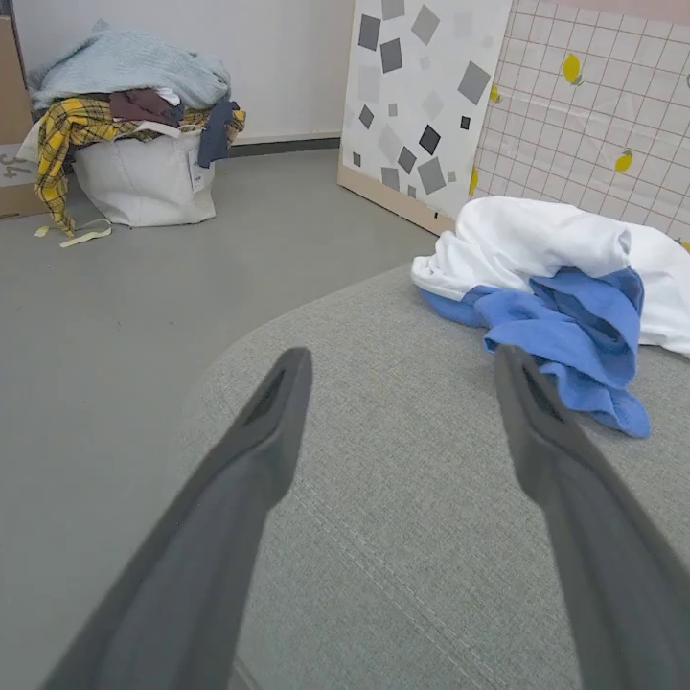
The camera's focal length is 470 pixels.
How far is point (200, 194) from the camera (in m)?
1.24
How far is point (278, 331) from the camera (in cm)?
37.8
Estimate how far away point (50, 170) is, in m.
1.01
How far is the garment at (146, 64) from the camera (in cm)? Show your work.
Real span ~ 41.4 cm
Edges: (44, 65), (222, 64)
Apparent span = sqrt((222 - 44)**2 + (65 - 64)**2) = 178 px
Distance = focal length * real span / apparent span = 470 * 41.4 / 178 = 109.3 cm
